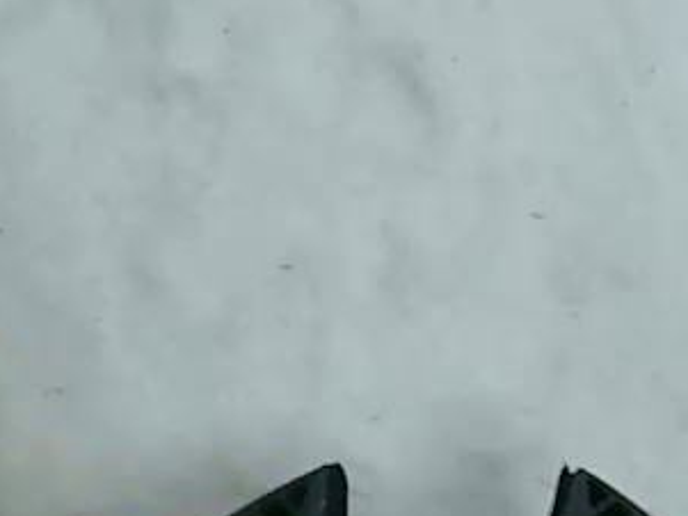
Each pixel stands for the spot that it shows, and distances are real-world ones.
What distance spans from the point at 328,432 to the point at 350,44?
7.4cm

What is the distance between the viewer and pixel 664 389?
0.186 m

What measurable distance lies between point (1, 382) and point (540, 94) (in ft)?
0.371

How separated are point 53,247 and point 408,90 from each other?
7.2 centimetres

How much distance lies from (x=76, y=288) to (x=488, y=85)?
86 millimetres

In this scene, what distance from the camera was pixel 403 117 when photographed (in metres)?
0.198

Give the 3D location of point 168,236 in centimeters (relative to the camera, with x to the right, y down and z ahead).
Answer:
(-3.3, -0.4, 19.5)

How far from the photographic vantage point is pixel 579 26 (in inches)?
7.88

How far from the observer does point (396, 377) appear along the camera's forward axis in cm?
18.8

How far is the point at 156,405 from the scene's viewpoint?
0.189 meters

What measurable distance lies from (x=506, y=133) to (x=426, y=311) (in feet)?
0.123

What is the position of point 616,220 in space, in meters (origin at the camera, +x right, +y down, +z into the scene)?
(0.051, -0.007, 0.192)

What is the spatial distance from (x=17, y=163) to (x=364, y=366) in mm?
75

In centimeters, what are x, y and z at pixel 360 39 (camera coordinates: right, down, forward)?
(0.3, -4.2, 20.1)

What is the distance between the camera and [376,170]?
0.643 ft

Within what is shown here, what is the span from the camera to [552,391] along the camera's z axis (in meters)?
0.187

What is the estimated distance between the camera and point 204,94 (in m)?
0.200

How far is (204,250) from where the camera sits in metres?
0.194
